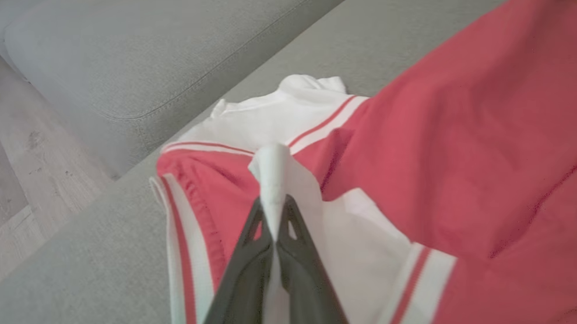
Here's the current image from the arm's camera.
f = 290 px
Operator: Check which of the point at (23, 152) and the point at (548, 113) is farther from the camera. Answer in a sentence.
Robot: The more distant is the point at (23, 152).
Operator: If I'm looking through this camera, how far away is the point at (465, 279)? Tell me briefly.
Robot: About 0.117 m.
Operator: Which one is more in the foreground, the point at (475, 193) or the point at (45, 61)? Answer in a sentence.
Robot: I'd say the point at (475, 193).
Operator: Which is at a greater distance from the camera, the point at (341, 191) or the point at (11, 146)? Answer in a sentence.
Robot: The more distant is the point at (11, 146).
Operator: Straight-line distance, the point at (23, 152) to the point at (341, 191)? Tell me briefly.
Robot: 1.385 m or so.
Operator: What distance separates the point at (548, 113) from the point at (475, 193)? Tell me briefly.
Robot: Estimated: 0.084 m.
